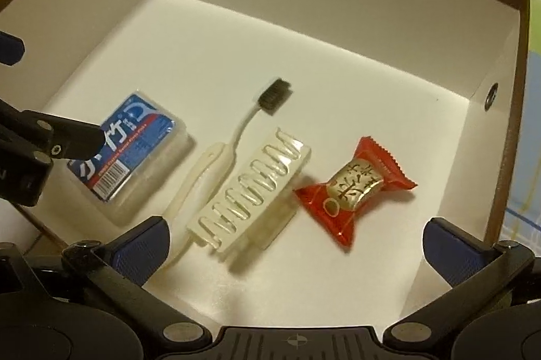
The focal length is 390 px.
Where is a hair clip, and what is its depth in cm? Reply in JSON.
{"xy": [254, 194], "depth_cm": 22.6}
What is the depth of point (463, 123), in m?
0.297
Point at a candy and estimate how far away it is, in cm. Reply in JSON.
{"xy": [353, 186], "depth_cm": 24.2}
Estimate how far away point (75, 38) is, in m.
0.311
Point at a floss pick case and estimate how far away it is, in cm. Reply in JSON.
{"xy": [131, 155], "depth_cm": 25.0}
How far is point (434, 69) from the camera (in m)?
0.301
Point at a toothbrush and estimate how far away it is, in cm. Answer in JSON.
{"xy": [225, 163], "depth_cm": 27.2}
